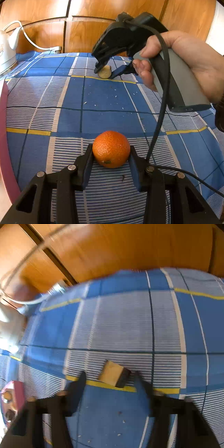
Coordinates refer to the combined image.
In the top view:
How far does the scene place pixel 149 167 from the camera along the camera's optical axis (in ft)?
0.241

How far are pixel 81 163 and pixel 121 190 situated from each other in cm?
5.6

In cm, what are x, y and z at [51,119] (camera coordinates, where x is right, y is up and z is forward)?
(-8.7, -0.9, 13.5)

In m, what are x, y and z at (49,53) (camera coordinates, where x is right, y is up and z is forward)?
(-0.254, 0.247, 0.331)

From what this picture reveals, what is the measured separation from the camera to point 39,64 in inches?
9.63

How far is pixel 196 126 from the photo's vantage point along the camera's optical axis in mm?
206

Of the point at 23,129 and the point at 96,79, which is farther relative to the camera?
the point at 96,79

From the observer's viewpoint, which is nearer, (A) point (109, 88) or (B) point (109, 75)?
(A) point (109, 88)

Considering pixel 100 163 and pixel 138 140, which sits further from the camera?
pixel 138 140

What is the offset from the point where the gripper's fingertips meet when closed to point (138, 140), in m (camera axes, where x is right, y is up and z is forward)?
(0.041, 0.004, 0.017)

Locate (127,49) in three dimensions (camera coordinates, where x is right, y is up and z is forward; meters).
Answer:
(0.025, 0.103, 0.150)

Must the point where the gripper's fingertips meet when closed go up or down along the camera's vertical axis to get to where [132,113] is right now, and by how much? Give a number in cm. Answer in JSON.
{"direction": "up", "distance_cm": 4.2}

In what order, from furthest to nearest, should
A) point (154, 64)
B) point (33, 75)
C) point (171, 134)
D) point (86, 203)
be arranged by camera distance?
point (33, 75), point (171, 134), point (154, 64), point (86, 203)

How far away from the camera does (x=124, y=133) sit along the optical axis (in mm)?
149

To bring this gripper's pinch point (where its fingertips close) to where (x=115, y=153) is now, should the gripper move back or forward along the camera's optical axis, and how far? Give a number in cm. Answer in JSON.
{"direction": "back", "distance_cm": 3.6}

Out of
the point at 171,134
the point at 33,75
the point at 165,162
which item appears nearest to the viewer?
the point at 165,162

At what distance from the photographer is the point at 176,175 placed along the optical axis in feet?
0.194

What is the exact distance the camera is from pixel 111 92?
0.703 feet

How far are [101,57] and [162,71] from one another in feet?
0.425

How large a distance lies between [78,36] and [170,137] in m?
0.467

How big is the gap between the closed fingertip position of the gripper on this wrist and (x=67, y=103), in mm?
100

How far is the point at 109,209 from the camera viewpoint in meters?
0.072

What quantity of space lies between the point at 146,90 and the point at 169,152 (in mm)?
166

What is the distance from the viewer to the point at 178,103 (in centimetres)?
7.6

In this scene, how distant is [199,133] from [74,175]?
278 mm

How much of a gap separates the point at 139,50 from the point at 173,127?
153 mm

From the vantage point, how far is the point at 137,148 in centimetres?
13.4
